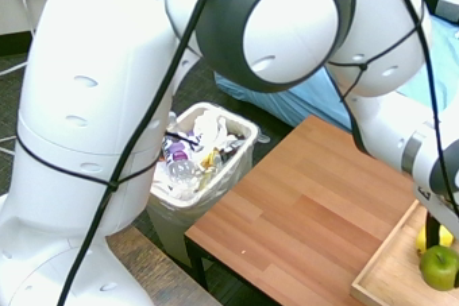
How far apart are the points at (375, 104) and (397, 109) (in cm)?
3.0
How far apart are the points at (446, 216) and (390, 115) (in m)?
0.221
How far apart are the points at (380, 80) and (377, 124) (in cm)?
21.6
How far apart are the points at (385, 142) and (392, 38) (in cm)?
25.3
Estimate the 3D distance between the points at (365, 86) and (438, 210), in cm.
40.2
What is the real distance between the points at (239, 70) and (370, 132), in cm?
39.3
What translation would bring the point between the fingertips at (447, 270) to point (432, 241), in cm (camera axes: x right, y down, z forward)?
-2.3, -4.6, 0.6
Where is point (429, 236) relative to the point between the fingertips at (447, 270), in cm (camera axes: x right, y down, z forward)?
-2.6, -5.4, 1.0
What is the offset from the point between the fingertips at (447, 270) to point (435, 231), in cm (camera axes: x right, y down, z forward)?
-2.3, -6.6, -0.9
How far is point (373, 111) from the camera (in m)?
0.697
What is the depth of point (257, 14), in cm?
32.5
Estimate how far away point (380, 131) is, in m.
0.698
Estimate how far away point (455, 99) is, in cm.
67.4
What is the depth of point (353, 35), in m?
0.450
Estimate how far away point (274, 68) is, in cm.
34.9
